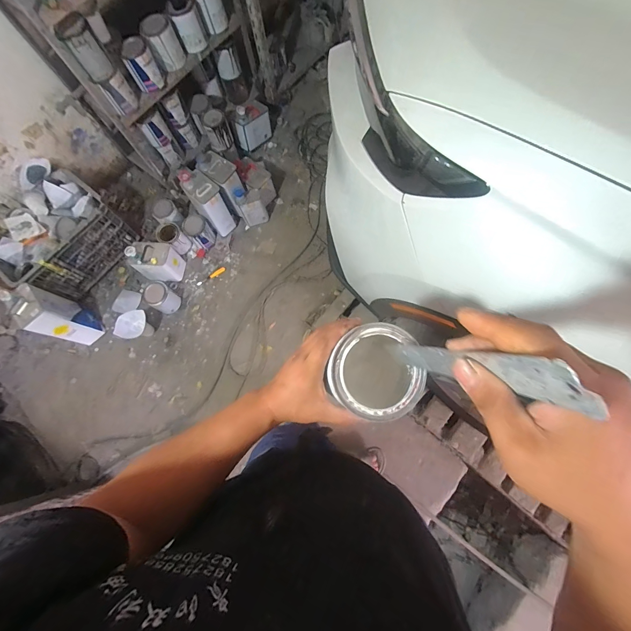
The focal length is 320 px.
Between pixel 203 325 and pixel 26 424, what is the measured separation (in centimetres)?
87.9

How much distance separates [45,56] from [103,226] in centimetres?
59.1

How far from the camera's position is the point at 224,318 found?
145.8 cm

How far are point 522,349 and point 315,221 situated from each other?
150.4 cm

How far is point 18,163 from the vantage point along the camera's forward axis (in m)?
1.32

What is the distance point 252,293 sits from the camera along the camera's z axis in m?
1.50

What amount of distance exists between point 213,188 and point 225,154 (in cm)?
35.2

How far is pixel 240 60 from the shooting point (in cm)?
152.9

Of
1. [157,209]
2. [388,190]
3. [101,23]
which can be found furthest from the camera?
[157,209]

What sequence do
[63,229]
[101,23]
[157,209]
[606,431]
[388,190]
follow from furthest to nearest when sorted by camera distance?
[157,209] > [63,229] > [101,23] > [388,190] > [606,431]

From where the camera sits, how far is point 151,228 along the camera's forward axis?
1645mm

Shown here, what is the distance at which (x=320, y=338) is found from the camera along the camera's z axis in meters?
0.37

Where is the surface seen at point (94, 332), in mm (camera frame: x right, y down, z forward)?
(-971, 74, 1412)

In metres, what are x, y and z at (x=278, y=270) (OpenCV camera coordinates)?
(-0.177, -0.216, 1.528)

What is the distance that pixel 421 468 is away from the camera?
4.043 feet

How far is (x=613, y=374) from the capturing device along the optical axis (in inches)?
6.42

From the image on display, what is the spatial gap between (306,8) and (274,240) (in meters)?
1.25

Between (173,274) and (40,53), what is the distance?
0.87m

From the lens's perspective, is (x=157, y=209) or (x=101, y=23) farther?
(x=157, y=209)

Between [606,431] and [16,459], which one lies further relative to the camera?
[16,459]

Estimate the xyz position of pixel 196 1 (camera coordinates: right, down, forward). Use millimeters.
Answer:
(-445, -1171, 1197)

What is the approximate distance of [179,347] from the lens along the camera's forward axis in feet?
4.72

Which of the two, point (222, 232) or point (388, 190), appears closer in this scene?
point (388, 190)
